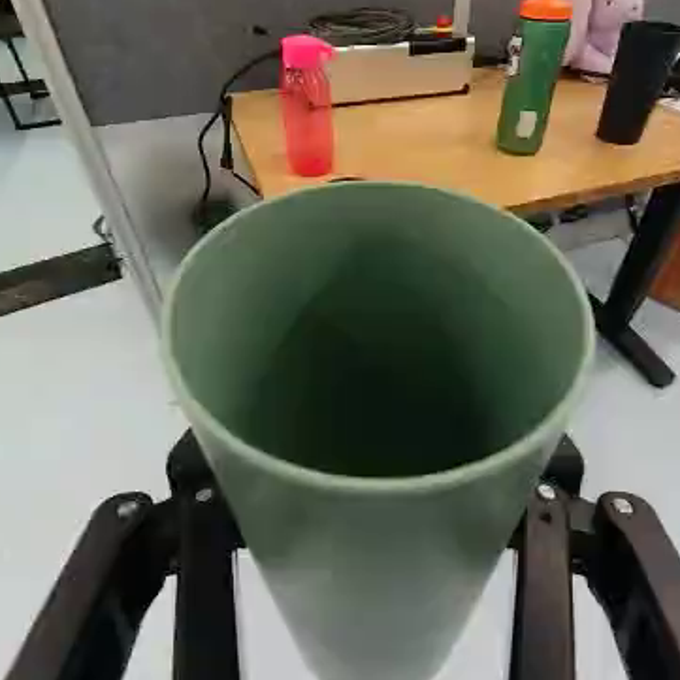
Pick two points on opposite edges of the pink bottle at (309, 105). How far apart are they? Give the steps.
Real span ≈ 6.8 cm
Edge pixels: (279, 105), (330, 105)
Span in the image = 330 - 279 = 51 px
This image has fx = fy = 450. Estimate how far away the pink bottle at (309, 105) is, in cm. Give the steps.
Distance = focal length * real span / span in the image = 450 * 6.8 / 51 = 60.0 cm
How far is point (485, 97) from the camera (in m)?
0.94
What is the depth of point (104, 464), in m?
1.07
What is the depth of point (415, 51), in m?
0.88
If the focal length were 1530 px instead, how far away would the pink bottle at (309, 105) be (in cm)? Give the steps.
Distance = focal length * real span / span in the image = 1530 * 6.8 / 51 = 204.0 cm
